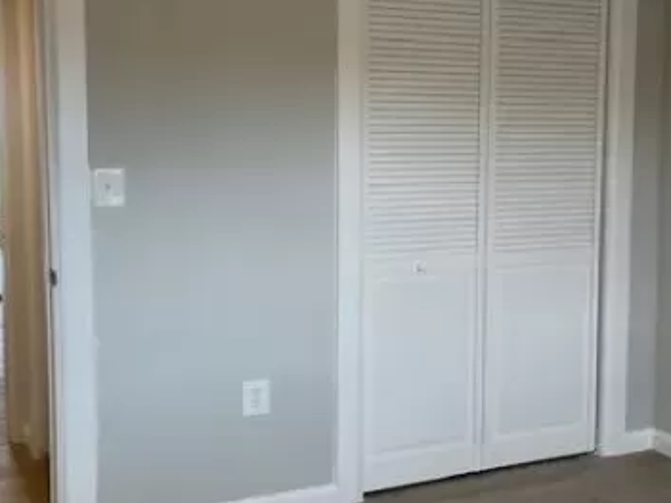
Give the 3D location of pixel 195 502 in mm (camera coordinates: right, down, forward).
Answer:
(-440, 800, 3389)

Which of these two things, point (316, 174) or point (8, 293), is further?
point (8, 293)

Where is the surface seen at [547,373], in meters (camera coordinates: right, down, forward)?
(0.82, 0.47, 3.90)

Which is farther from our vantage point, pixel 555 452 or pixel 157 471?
pixel 555 452

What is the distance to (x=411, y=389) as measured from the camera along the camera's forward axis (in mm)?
3689

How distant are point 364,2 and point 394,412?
144 centimetres

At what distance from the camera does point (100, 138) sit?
3084mm

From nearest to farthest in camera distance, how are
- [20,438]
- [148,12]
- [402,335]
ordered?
[148,12] → [402,335] → [20,438]

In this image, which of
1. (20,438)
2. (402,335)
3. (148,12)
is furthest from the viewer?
(20,438)

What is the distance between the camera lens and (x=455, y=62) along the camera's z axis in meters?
3.55

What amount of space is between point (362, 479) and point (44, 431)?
1.31m

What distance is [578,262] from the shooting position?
389 centimetres

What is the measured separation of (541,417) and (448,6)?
1.61 metres

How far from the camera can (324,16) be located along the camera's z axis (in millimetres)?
3293

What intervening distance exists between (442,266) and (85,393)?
1283 millimetres

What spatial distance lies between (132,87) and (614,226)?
6.22 ft

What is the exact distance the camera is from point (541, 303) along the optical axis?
3857 mm

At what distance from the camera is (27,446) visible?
4.34m

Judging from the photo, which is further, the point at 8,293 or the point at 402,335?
the point at 8,293

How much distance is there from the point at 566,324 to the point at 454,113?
968 millimetres

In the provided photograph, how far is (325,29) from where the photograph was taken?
3301 mm

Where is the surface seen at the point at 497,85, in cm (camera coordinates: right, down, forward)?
(59, -60, 362)

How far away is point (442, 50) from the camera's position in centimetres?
352
